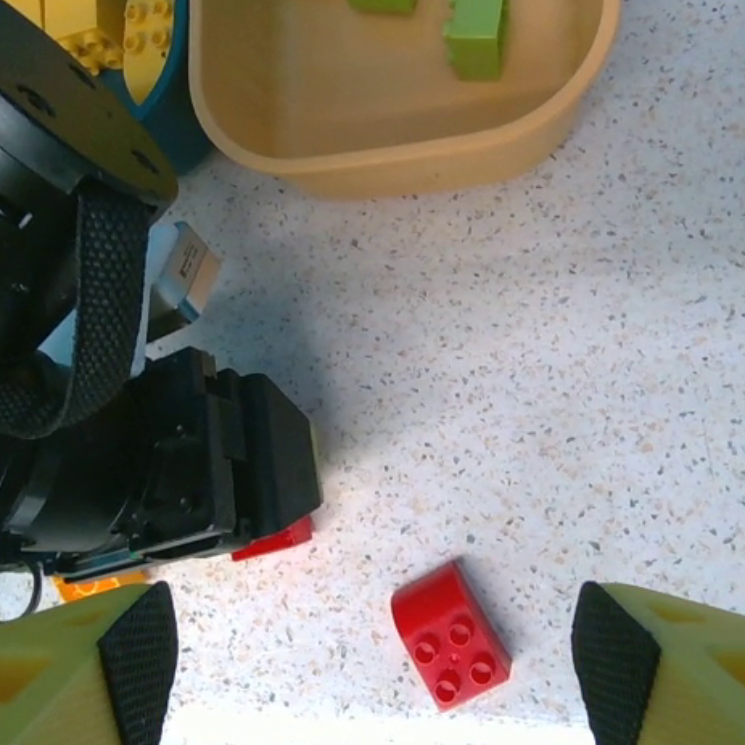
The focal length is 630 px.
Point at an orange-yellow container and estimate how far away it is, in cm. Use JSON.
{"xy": [338, 100], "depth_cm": 30.3}
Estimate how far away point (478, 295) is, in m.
0.278
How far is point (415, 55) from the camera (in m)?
0.294
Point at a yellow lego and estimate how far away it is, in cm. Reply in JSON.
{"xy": [81, 16], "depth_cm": 31.2}
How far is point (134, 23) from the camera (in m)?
0.318
